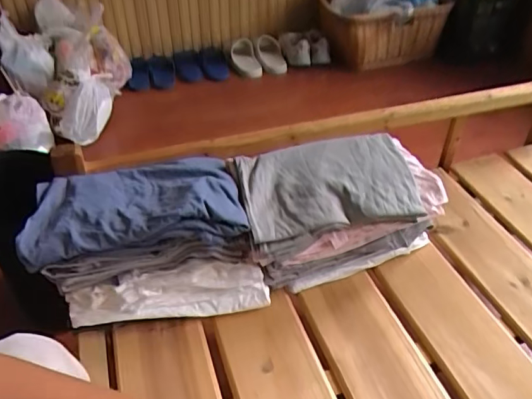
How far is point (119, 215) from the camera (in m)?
0.620
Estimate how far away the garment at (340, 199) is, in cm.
70.5
